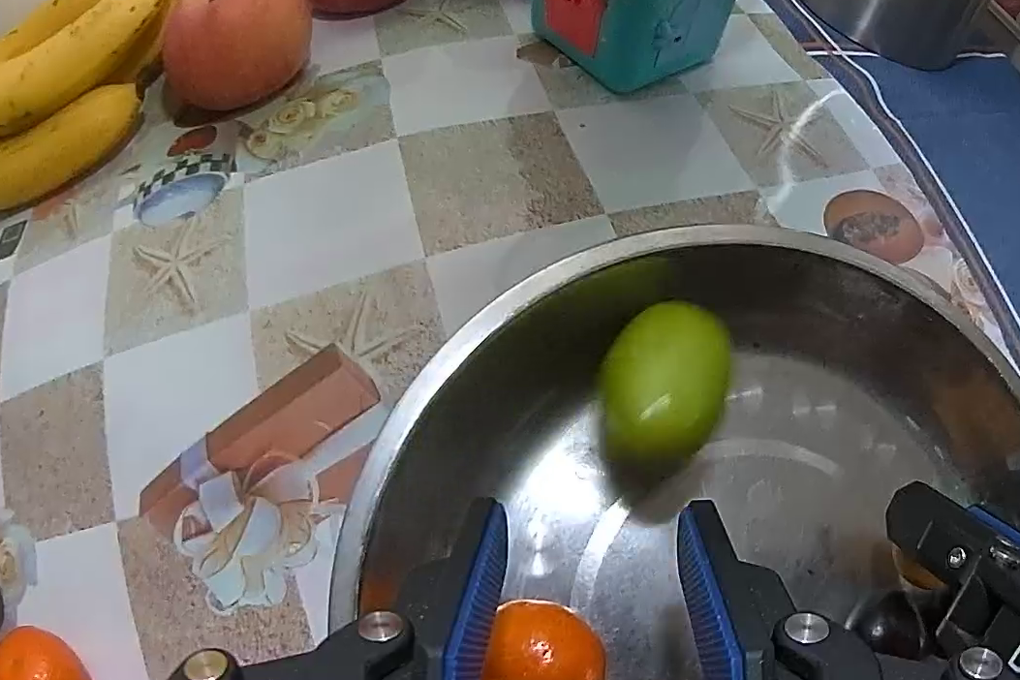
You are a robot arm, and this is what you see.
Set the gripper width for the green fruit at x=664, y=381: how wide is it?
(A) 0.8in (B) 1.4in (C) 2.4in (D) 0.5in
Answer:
B
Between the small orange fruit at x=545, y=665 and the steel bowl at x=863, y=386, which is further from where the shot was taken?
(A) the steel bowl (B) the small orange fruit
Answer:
A
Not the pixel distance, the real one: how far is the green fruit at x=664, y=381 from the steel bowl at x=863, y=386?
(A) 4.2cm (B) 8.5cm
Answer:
B
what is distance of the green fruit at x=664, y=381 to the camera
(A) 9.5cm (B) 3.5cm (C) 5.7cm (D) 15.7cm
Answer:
D
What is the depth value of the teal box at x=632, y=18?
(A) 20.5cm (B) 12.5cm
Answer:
A
